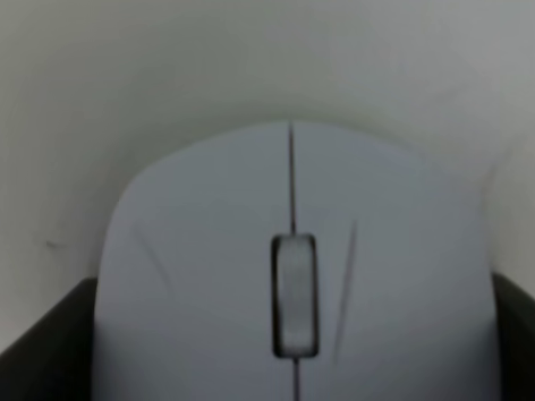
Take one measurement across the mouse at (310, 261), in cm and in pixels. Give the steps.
True size ≈ 5.5 cm
Edges: (101, 261), (486, 261)
Apparent size = 486 − 101 = 385 px
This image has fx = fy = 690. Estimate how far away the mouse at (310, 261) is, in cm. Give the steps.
Depth = focal length × true size ÷ apparent size = 690 × 5.5 ÷ 385 = 9.9 cm
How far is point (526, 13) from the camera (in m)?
0.102
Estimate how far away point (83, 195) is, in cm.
11.2
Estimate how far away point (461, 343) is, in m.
0.095
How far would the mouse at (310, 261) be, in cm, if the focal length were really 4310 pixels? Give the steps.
Depth = focal length × true size ÷ apparent size = 4310 × 5.5 ÷ 385 = 61.6 cm
